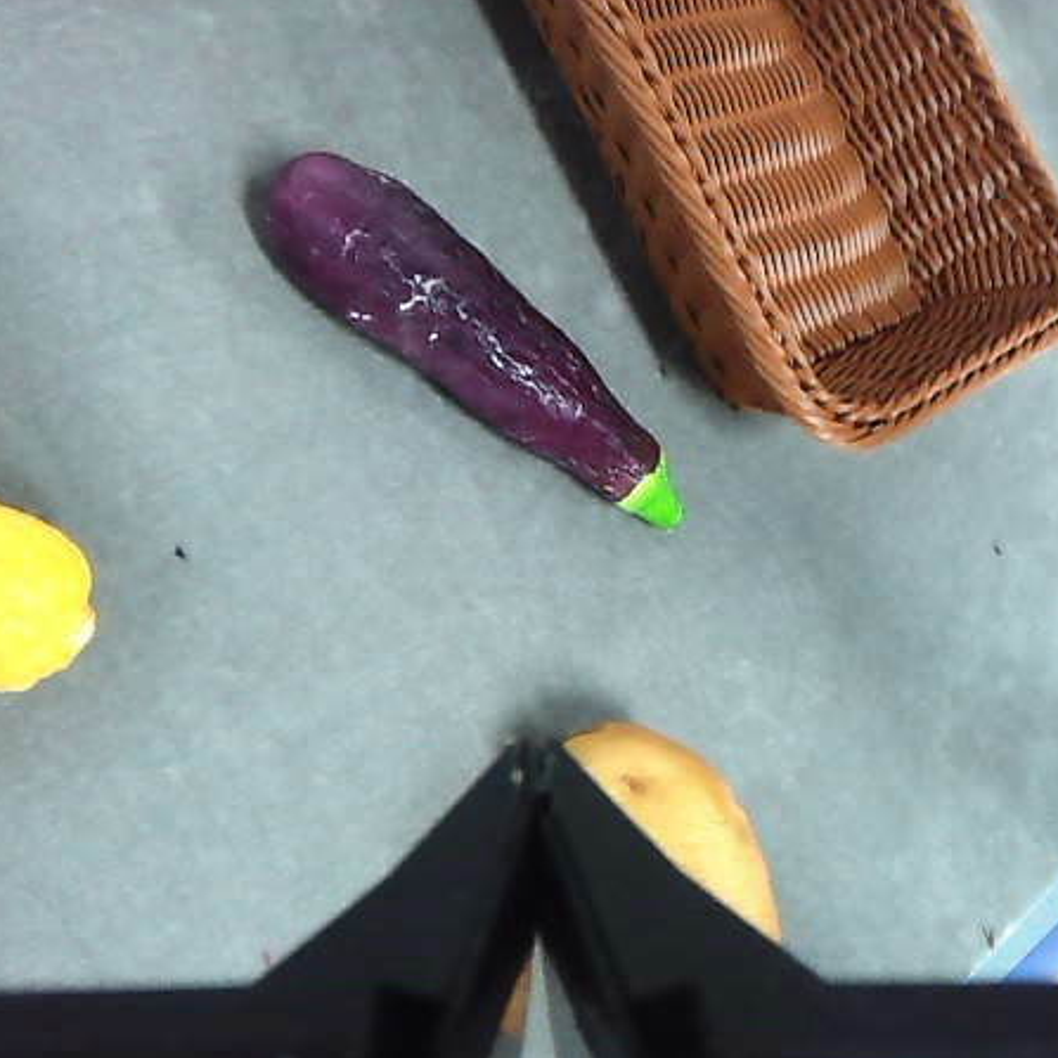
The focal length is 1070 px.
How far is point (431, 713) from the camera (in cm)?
32.3
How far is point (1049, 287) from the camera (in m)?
0.449
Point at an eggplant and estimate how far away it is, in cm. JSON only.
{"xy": [356, 237], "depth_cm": 31.1}
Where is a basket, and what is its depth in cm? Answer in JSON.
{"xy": [839, 192], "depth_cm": 46.3}
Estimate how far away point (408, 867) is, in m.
0.097
